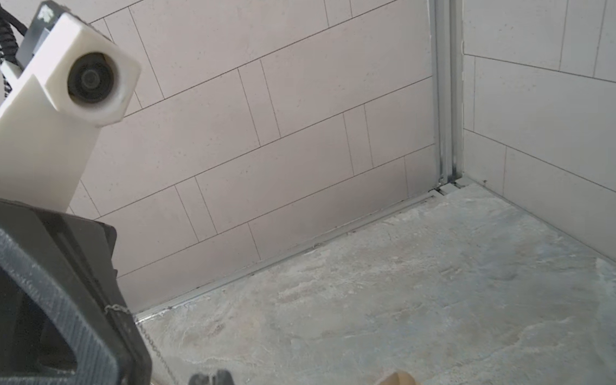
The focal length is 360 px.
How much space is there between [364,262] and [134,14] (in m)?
0.493

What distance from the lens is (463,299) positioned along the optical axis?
21.53 inches

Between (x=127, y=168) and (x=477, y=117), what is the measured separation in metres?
0.576

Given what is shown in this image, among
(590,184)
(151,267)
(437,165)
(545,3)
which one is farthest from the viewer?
(437,165)

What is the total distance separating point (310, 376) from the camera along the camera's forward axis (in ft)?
1.601

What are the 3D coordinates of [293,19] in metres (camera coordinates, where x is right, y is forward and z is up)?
(-0.026, 0.559, 0.245)

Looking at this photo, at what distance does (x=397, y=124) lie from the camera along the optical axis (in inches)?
27.81

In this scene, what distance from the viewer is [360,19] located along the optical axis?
600mm

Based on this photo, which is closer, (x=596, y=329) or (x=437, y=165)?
(x=596, y=329)

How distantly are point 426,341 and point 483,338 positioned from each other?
6.1 cm

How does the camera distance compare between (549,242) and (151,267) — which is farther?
(151,267)

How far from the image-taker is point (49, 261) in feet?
0.330

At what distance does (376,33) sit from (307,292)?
39.4cm

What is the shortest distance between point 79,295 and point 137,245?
576 mm

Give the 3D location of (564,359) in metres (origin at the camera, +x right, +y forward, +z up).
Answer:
(0.256, 0.475, -0.162)

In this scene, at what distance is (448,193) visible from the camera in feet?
2.407

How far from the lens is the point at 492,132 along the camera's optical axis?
2.176ft

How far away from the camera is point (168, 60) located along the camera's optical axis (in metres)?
0.512

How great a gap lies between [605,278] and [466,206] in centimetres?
17.7

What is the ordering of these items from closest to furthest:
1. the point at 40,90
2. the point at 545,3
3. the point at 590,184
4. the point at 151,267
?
the point at 40,90 < the point at 545,3 < the point at 590,184 < the point at 151,267

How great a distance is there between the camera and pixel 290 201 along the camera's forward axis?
69.6cm

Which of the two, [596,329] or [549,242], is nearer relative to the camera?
[596,329]

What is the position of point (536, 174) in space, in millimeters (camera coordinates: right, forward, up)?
(310, 629, 26)
